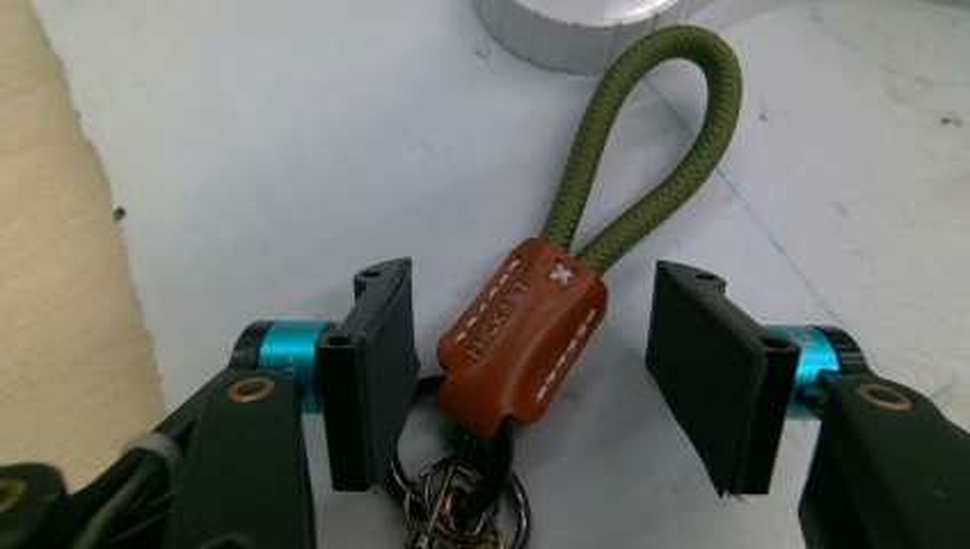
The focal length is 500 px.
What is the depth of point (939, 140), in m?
0.125
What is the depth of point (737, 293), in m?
0.113
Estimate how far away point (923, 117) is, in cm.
12.6
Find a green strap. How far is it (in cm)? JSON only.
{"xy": [692, 44], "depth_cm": 11.4}
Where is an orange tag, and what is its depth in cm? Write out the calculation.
Pixel: (511, 348)
Opposite edges: (460, 423), (571, 258)
Size in the image = sqrt((571 - 460)**2 + (423 - 258)**2) = 199 px
Physical size ~ 3.9 cm
Depth = focal length * physical size / size in the image = 500 * 3.9 / 199 = 9.8 cm
